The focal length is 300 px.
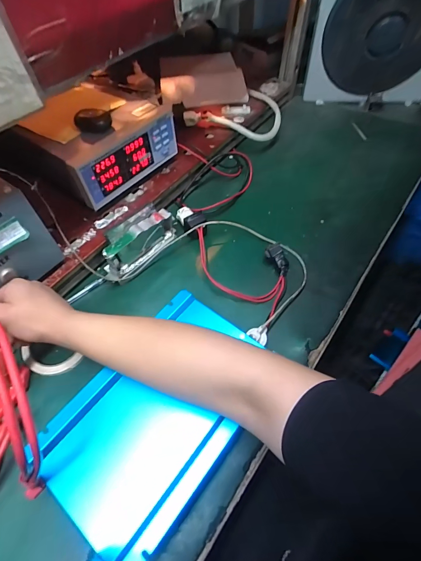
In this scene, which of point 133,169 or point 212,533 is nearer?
point 212,533

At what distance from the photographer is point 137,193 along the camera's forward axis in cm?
58.0

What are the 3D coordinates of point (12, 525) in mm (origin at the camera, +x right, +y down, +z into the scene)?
(-228, 282, 342)

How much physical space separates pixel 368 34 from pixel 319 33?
0.401ft

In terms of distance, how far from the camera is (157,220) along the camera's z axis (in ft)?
1.66

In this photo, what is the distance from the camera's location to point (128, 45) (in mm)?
373

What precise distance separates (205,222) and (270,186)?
22.5 centimetres

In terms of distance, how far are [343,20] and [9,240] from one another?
966 mm

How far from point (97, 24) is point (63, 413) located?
1.450 ft

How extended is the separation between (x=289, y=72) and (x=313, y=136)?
0.740 feet

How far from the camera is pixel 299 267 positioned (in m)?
0.53

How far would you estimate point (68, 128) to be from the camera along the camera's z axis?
0.52 meters

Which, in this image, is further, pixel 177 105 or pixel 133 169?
pixel 177 105

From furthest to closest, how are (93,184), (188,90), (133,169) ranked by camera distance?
(188,90), (133,169), (93,184)

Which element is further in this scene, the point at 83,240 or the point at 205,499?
the point at 83,240

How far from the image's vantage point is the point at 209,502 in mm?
346

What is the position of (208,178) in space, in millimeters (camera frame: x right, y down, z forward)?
(-5, -238, 692)

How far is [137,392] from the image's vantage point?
36.6 centimetres

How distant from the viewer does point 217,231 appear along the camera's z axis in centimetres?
58.4

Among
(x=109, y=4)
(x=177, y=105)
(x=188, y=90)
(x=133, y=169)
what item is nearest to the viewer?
(x=109, y=4)

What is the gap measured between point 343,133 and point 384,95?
0.23m

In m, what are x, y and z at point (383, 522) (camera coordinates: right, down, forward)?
(0.194, 0.272, 0.333)

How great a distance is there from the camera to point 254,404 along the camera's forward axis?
0.884ft
